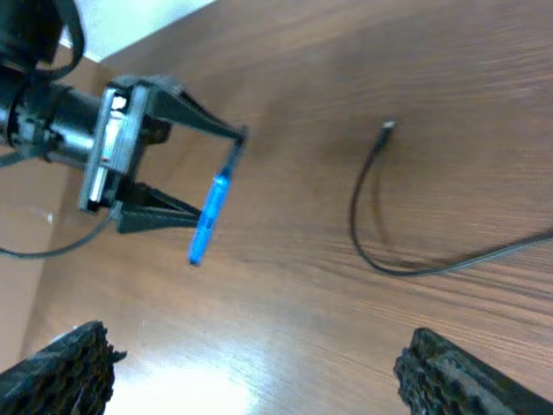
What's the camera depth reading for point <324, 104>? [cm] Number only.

42.4

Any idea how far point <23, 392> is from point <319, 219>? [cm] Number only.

34.1

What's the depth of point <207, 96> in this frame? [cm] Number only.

58.1

